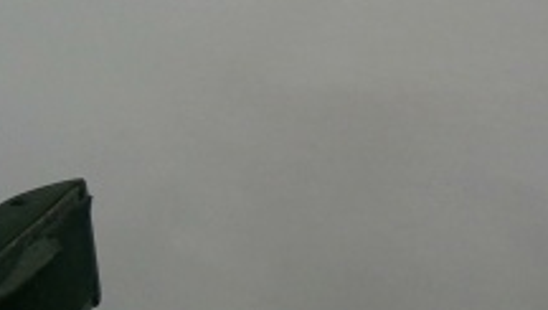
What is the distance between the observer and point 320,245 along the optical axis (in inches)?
6.09

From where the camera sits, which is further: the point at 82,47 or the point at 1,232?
the point at 82,47

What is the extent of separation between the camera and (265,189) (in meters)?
0.167

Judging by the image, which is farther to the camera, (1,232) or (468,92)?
(468,92)

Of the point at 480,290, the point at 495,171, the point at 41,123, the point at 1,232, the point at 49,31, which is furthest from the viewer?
the point at 49,31

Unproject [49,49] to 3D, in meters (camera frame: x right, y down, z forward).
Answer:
(-0.082, -0.038, 0.209)

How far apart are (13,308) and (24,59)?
16.4 centimetres

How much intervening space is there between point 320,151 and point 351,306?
5.1cm

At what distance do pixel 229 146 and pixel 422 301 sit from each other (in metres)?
0.076

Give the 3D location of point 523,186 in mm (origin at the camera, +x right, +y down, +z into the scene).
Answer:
(75, 10, 160)

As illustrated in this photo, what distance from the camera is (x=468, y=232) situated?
0.501ft

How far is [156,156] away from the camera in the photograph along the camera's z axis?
0.582ft

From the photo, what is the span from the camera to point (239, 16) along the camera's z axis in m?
0.212

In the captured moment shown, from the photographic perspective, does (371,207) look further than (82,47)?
No

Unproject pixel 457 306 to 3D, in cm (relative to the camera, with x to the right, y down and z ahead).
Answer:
(4.8, 4.0, 14.1)

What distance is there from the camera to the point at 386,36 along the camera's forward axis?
0.657 ft

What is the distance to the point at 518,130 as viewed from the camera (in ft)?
0.564

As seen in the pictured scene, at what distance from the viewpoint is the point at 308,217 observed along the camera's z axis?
0.525 feet

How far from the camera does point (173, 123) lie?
0.185 m

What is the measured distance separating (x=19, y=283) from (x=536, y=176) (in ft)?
0.479

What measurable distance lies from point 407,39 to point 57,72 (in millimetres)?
126

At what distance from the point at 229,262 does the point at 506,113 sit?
10.1 cm

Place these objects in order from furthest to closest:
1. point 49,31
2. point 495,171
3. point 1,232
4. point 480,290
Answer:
1. point 49,31
2. point 495,171
3. point 480,290
4. point 1,232
